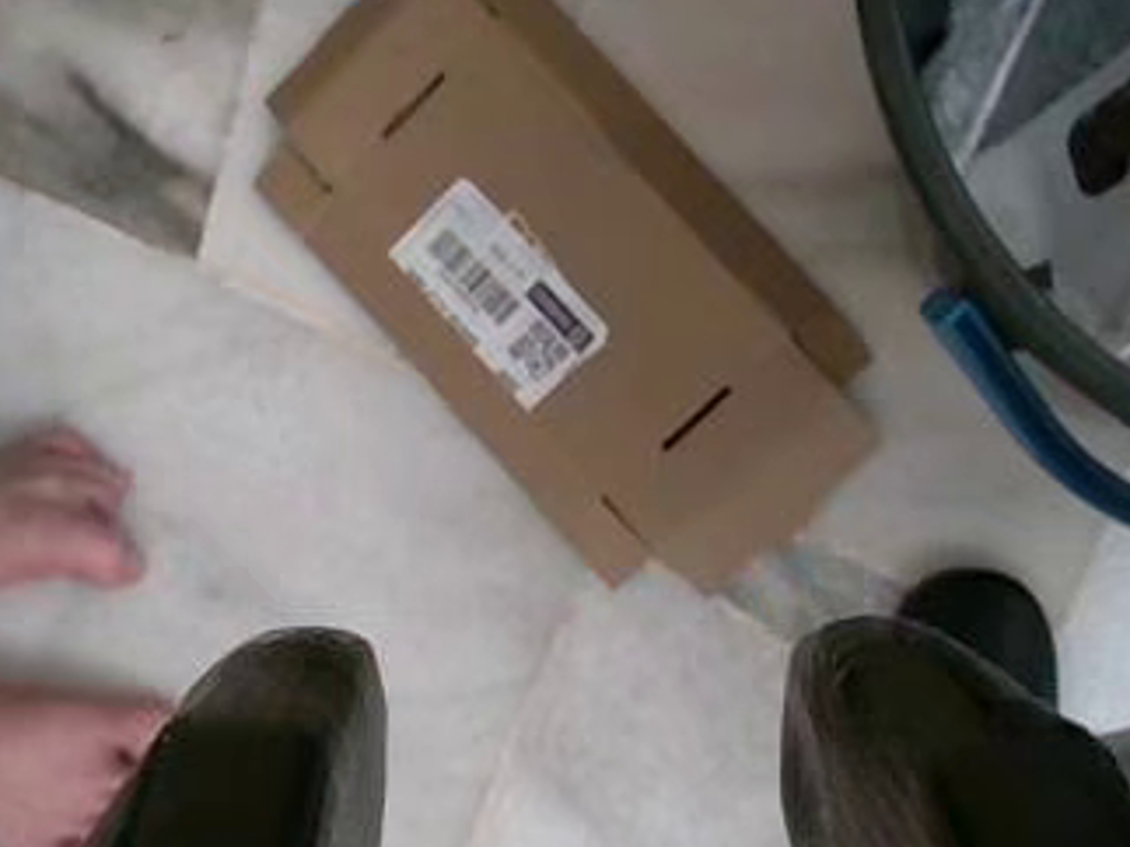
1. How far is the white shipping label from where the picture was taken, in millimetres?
Roughly 628 mm
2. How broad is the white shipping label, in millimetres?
Roughly 50 mm
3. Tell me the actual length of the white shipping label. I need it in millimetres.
Roughly 96 mm
